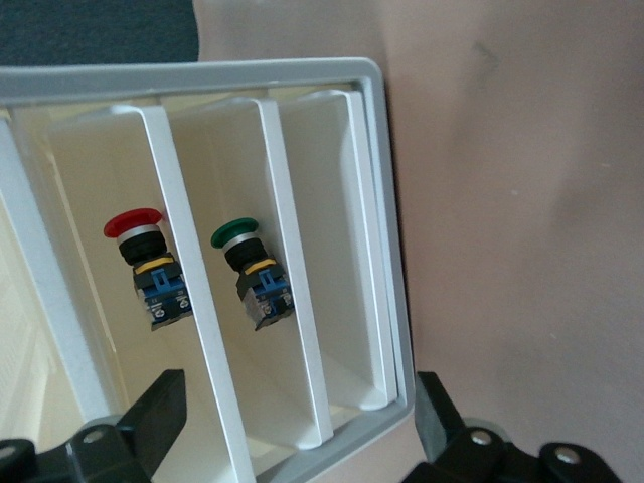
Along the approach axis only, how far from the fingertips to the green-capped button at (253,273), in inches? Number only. 4
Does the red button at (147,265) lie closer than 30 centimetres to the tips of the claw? Yes.
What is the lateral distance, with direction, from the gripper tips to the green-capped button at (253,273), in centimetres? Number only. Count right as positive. -4
